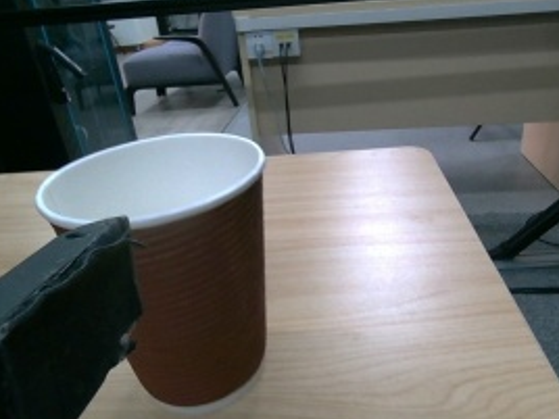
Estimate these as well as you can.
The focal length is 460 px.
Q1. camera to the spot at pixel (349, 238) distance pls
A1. 33.2 centimetres.

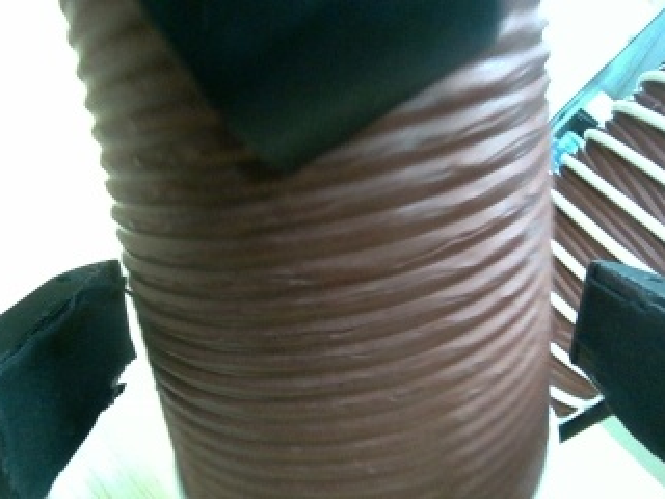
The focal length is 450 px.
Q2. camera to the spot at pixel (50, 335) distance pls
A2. 6.2 centimetres.

